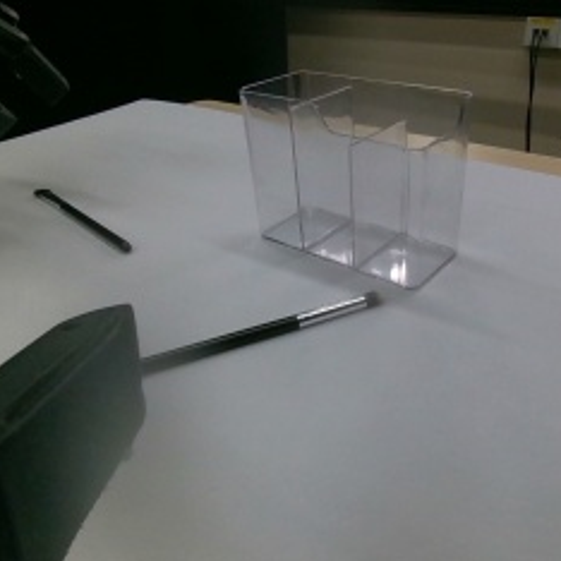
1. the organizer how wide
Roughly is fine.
130 millimeters
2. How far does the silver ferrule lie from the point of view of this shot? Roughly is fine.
289 millimeters
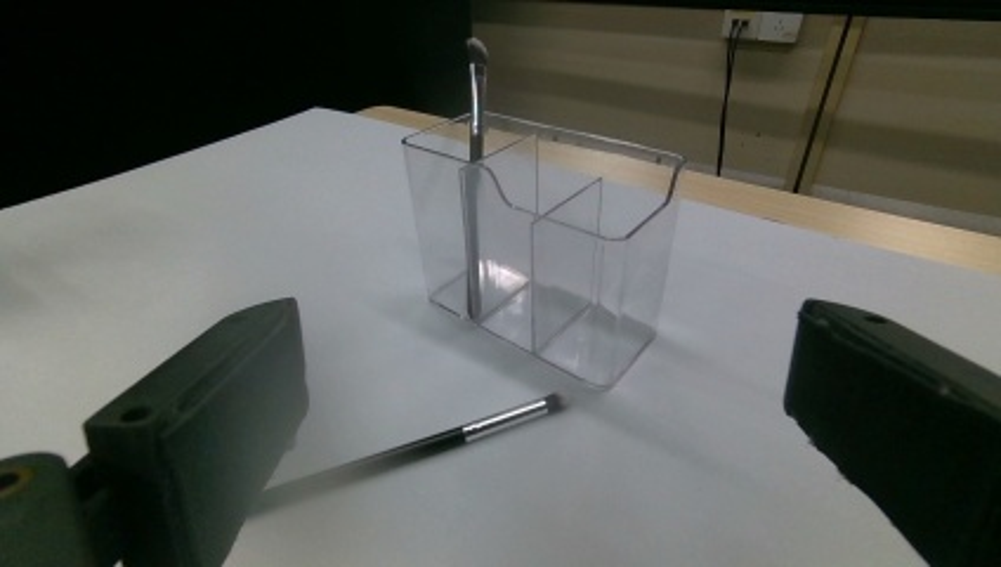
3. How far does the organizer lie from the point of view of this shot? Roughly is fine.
219 millimeters
